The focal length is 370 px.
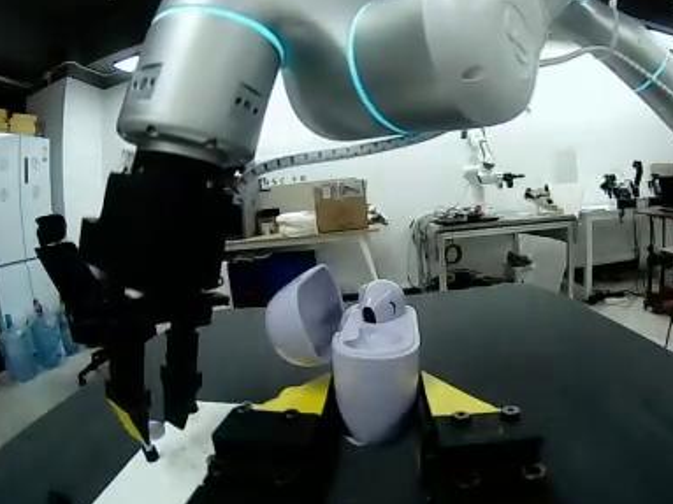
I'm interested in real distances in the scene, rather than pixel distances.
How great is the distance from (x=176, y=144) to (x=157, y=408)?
0.283 metres

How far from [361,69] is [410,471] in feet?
0.855

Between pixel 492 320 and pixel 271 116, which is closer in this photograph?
pixel 492 320

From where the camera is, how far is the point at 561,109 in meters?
2.777

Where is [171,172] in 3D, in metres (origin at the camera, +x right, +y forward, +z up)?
(-0.094, 0.191, 0.043)

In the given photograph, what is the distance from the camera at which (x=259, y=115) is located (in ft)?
0.693

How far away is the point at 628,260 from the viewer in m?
2.829

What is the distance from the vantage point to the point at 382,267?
3.114m

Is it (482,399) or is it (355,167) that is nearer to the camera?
(482,399)

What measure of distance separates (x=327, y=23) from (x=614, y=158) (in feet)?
12.255

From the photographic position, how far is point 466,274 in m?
2.722

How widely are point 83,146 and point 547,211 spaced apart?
13.730 feet

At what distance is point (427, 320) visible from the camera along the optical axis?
0.531 m

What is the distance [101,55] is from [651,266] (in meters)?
5.203

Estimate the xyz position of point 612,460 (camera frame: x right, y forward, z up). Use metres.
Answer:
(0.181, 0.170, -0.148)

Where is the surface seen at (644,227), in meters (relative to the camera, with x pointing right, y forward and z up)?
(2.948, 2.674, 0.210)

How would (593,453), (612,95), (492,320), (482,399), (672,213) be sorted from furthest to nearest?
(612,95)
(672,213)
(492,320)
(482,399)
(593,453)

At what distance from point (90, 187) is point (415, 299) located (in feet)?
12.187

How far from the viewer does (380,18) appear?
0.573ft

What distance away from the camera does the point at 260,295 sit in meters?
2.812

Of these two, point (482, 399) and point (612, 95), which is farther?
point (612, 95)

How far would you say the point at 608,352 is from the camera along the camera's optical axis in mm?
319

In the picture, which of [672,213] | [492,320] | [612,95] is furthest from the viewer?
[612,95]
